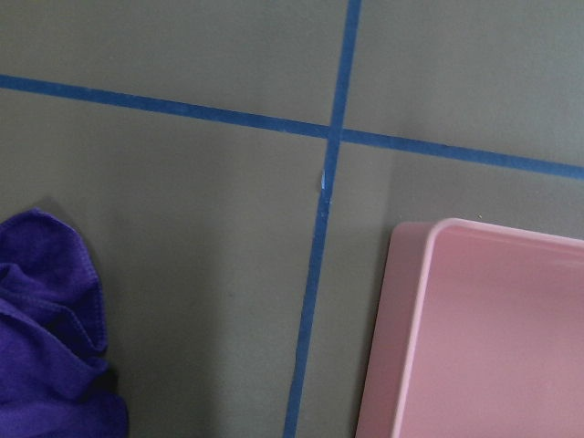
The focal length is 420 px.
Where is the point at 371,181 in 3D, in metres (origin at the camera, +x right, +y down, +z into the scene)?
(0.062, -0.029, 0.334)

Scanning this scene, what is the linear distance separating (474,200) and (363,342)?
145 mm

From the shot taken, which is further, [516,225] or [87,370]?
[516,225]

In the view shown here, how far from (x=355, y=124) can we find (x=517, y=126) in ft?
0.43

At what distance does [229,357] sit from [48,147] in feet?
0.71

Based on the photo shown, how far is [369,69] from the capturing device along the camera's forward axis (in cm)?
32.7

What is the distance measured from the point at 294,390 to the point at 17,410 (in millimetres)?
194

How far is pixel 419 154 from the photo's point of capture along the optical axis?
333 millimetres

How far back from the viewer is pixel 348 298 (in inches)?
13.36

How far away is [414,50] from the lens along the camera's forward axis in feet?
1.07

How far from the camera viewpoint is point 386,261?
0.34 meters

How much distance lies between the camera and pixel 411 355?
238 millimetres

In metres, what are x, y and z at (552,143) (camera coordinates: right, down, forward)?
(0.208, -0.059, 0.337)

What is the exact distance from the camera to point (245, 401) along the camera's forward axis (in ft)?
1.12

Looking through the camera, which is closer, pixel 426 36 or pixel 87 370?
pixel 87 370

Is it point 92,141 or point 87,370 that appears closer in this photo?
point 87,370

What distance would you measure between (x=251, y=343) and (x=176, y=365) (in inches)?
2.46

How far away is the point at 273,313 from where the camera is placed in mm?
338

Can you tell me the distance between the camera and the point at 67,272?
1.057 feet

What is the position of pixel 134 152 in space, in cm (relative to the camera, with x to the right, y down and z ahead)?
(-12.2, -5.0, 32.5)

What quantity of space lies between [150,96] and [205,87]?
4.3cm
